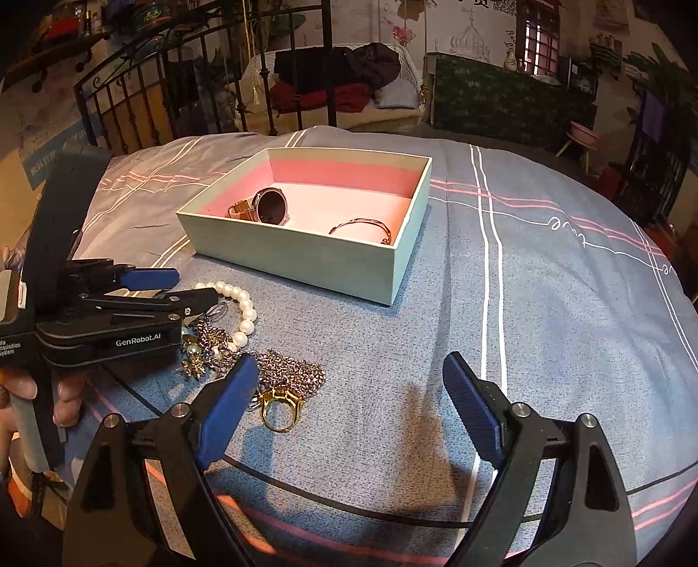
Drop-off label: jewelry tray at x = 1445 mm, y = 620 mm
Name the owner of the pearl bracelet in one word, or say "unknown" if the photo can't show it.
Unknown
What's the distance between the pearls at (244, 305) and the bedspread at (545, 305) (inches)?
My estimate is 9.0 inches.
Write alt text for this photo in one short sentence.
Grippers reach over a bed where a pile of jewelry lies beside a pale box holding a watch and a bracelet.
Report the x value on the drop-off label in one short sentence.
The x value on the label is 1445 mm.
Tell me the distance from the camera to the pearls at (244, 305). In inches, please.
Roughly 7.0 inches from the viewpoint.
Need depth of point (237, 71) from the camera. In inches, please.
Depth: 63.3 inches.
What's the depth of the bedspread at (545, 305) in this frame (inches)?
About 6.8 inches from the camera.
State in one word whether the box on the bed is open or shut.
Open
